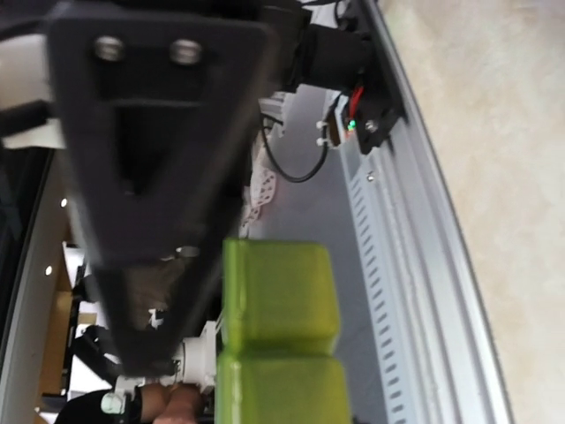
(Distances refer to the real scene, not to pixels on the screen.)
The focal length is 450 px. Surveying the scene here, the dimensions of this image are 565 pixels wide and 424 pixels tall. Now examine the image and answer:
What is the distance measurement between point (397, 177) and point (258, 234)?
0.47 m

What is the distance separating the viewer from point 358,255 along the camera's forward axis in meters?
0.42

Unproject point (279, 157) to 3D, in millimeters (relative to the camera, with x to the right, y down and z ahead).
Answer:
(2, -90, 741)

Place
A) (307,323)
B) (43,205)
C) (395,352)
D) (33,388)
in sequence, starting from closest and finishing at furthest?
(307,323)
(395,352)
(33,388)
(43,205)

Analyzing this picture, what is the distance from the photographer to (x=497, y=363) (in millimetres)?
238

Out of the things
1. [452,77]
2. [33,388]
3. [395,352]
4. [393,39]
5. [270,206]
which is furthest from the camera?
[33,388]

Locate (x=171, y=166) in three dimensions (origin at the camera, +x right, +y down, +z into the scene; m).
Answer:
(-0.022, -0.010, 0.093)

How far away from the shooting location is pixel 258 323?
8.4cm

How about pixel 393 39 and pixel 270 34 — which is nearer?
pixel 270 34

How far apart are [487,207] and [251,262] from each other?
0.22 meters

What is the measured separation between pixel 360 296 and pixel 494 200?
184 millimetres

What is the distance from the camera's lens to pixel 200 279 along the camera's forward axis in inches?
5.48

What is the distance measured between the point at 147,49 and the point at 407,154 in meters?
0.29

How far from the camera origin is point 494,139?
263 mm

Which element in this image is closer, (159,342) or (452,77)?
(159,342)

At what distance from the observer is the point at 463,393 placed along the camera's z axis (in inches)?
10.26

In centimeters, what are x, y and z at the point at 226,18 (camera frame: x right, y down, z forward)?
(-1.5, -5.7, 12.6)

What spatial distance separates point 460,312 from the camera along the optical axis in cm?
27.6

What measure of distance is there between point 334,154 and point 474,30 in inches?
9.66

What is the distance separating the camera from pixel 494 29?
267mm

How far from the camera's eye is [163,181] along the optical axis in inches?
3.56

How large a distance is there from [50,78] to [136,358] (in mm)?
75

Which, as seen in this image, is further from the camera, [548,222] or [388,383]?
[388,383]
